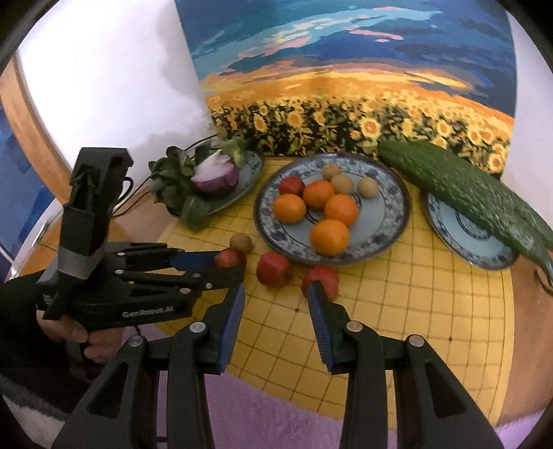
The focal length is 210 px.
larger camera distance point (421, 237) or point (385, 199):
point (385, 199)
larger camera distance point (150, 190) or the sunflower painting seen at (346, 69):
point (150, 190)
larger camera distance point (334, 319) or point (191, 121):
point (191, 121)
